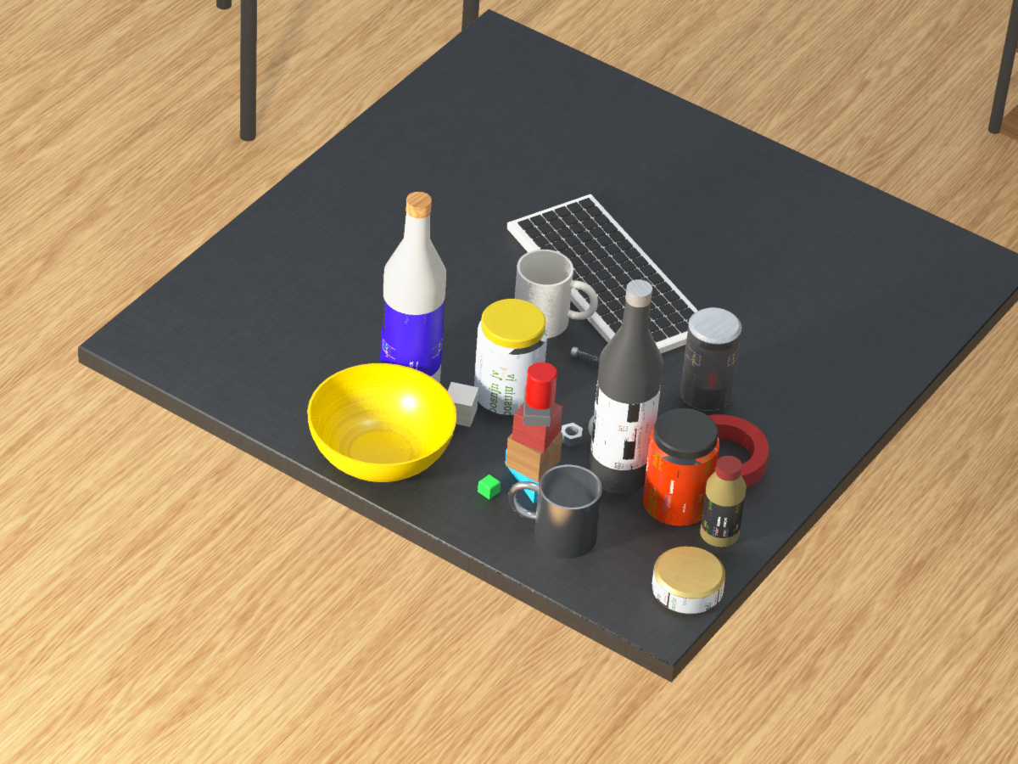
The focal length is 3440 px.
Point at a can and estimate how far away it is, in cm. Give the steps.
Pixel: (688, 580)
Edges: (653, 575), (723, 584)
Size in the image = √((723 - 653)² + (584 - 575)²) = 71 px
True size ≈ 8.3 cm
Depth = focal length × true size / size in the image = 3440 × 8.3 / 71 = 402.1 cm
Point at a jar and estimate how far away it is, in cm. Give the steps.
Pixel: (679, 465)
Edges: (672, 525), (689, 409)
Size in the image = √((689 - 672)² + (525 - 409)²) = 117 px
True size ≈ 14.4 cm
Depth = focal length × true size / size in the image = 3440 × 14.4 / 117 = 423.4 cm
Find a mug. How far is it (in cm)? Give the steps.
Pixel: (563, 510)
Edges: (546, 472), (581, 555)
Size in the image = √((581 - 546)² + (555 - 472)²) = 90 px
True size ≈ 10.8 cm
Depth = focal length × true size / size in the image = 3440 × 10.8 / 90 = 412.8 cm
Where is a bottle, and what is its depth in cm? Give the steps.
Pixel: (724, 503)
Edges: (704, 498), (743, 504)
Size in the image = √((743 - 704)² + (504 - 498)²) = 39 px
True size ≈ 4.7 cm
Depth = focal length × true size / size in the image = 3440 × 4.7 / 39 = 414.6 cm
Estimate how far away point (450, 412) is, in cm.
420.3
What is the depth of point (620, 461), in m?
4.160
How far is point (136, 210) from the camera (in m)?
5.799
